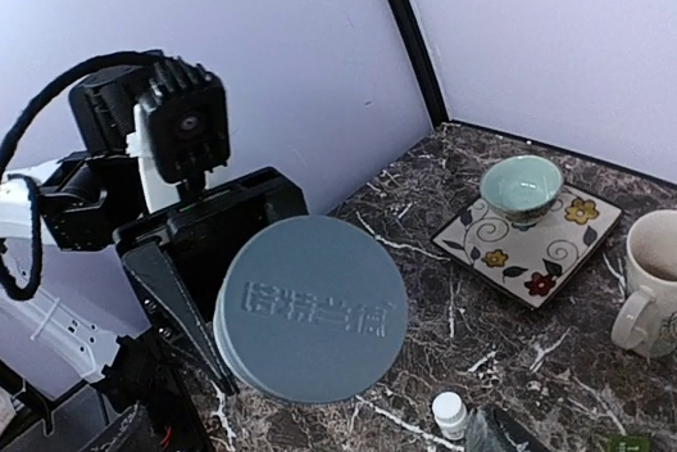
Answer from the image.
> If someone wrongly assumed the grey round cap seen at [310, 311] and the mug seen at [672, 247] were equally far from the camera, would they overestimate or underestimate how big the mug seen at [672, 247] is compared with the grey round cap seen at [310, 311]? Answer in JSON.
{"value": "underestimate"}
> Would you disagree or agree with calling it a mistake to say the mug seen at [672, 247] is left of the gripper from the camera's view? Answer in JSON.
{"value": "agree"}
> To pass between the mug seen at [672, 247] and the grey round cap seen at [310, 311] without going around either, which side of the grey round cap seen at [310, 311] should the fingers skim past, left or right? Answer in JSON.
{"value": "right"}
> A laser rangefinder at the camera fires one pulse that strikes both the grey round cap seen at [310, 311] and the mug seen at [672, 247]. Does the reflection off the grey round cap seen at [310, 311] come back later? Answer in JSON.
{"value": "no"}
